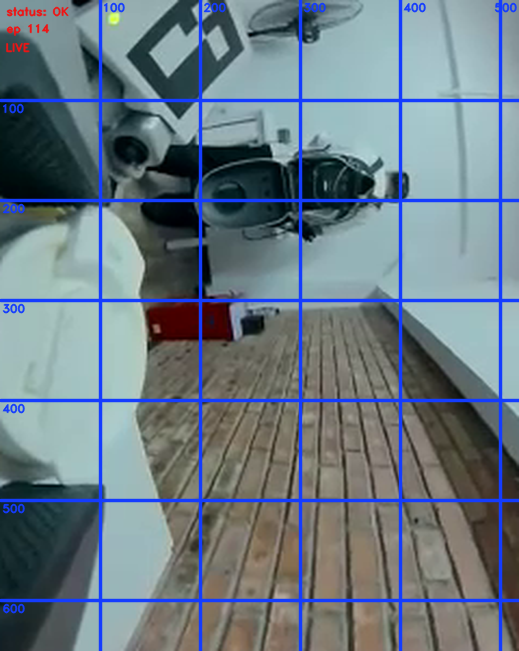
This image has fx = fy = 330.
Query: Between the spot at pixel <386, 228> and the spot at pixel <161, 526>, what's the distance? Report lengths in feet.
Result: approx. 7.7 ft
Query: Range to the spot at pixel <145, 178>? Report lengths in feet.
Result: approx. 6.1 ft
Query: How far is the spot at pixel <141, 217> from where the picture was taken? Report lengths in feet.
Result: approx. 6.0 ft
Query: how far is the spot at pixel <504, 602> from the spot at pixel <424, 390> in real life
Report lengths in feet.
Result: approx. 2.4 ft
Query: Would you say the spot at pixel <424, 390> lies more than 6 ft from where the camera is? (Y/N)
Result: N
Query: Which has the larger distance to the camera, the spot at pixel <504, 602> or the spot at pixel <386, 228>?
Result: the spot at pixel <386, 228>
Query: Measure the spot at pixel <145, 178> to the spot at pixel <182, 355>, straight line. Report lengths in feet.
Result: approx. 3.7 ft
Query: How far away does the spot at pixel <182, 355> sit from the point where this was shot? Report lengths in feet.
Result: approx. 5.2 ft
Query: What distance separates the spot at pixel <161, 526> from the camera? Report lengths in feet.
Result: approx. 1.5 ft
